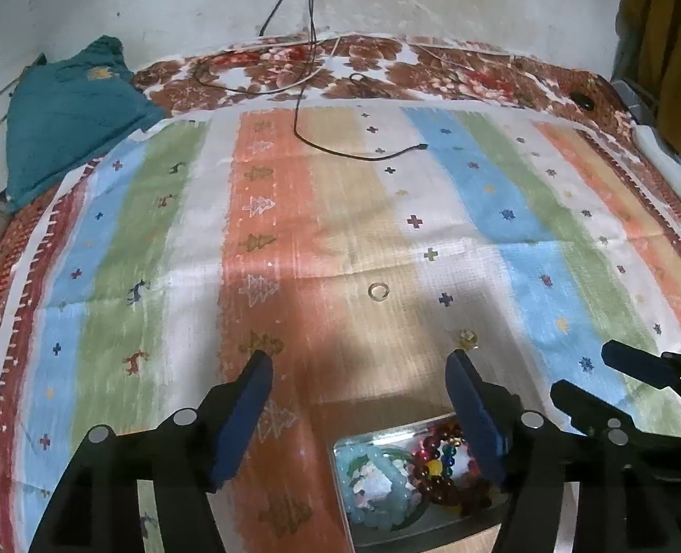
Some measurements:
Point (557,193) is how far from the camera? [m] Just the number.
Answer: 0.445
Checking: how far is point (261,230) from my camera right now? [m] Just the number.
Answer: 0.370
Point (560,419) is how far from the camera? [m] Just the number.
Answer: 0.232
Where along the depth axis is point (210,130), counting from the camera? [m] Just the number.
Answer: 0.509
Compare point (292,284) with point (270,474): which one is closer to the camera?
Answer: point (270,474)
Depth estimate for point (319,214), please. [m] Just the number.
Answer: 0.387
Distance between point (270,474) and point (557,193) please
[m] Just the number.
Answer: 0.570
